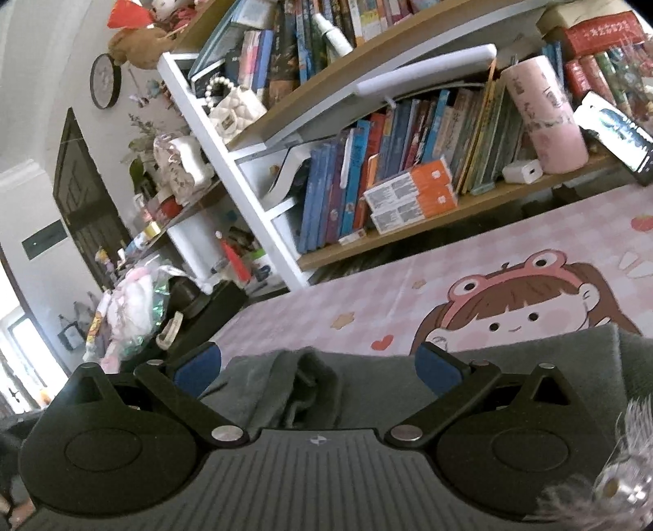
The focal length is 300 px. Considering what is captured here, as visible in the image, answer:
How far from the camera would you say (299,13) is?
16.37 inches

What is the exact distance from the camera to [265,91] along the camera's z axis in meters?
0.533

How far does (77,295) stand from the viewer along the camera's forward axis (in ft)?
6.737

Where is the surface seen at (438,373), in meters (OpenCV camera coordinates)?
(0.043, 0.036, 0.097)

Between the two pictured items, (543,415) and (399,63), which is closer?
(543,415)

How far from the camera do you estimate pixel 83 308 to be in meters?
2.064

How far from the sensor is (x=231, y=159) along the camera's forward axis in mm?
563

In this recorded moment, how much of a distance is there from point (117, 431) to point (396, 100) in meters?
0.529

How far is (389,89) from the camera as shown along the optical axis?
1.196 ft

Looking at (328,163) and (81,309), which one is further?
(81,309)

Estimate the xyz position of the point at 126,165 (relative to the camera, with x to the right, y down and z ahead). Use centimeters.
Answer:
(-92.0, -51.4, 121.2)

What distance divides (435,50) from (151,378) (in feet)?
1.937

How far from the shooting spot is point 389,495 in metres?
0.039

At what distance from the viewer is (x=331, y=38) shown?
0.395 meters

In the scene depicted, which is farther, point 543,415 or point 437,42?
point 437,42

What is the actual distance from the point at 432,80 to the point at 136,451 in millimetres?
492

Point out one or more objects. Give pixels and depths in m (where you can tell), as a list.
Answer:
- crowded bookshelf [388,172]
- grey garment [367,380]: 0.232 m
- frog hat [522,302]: 0.229 m

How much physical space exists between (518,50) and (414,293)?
470 millimetres
